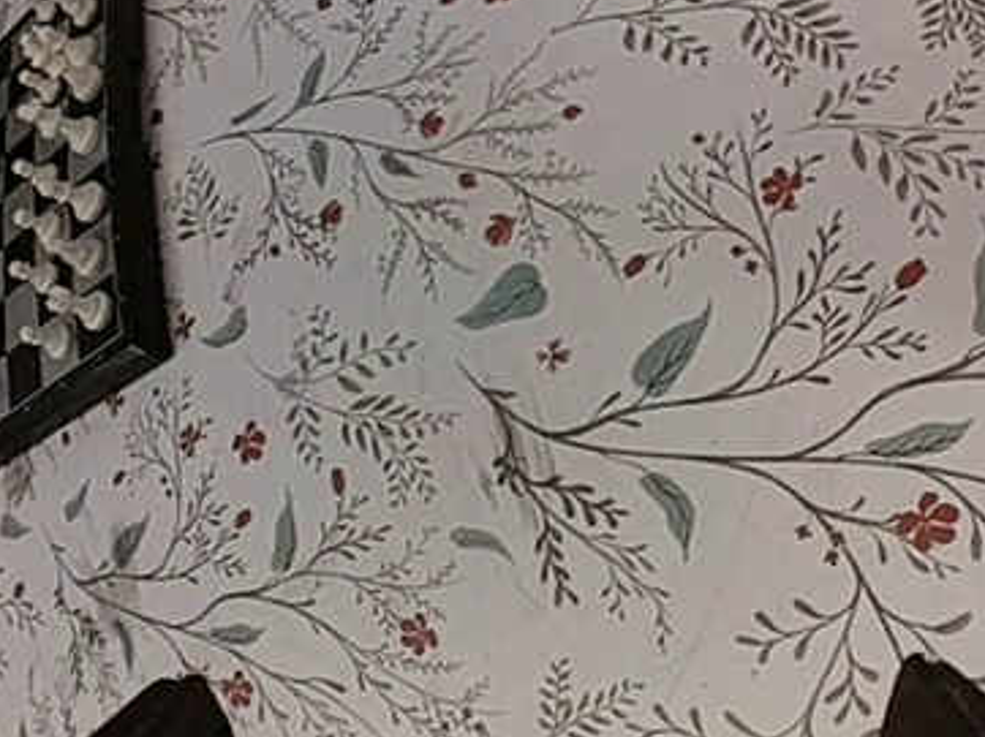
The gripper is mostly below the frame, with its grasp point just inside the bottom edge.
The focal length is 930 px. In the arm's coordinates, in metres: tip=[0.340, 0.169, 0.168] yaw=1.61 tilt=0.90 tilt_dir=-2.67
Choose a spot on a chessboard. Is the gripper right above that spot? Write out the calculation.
Chessboard: at (23, 281)
Where the gripper would land: (826, 629)
Error right in the image ≈ -0.371 m
Error up in the image ≈ 0.156 m
Image right, in the arm's axes = (cos(yaw), sin(yaw)) = (cos(1.61), sin(1.61)) = (-0.039, 0.999)
Image up, in the arm's axes = (-sin(yaw), cos(yaw)) = (-0.999, -0.039)
Move = error right * image right + error up * image up = -0.371 * (-0.039, 0.999) + 0.156 * (-0.999, -0.039) = (-0.141, -0.377) m
New position = tip + move = (0.340, 0.169) + (-0.141, -0.377) = (0.199, -0.208) m
Distance to move = sqrt((-0.141)^2 + (-0.377)^2) = 0.403 m
Lined up (within 0.02 m)? 0.403 >= 0.02, so no
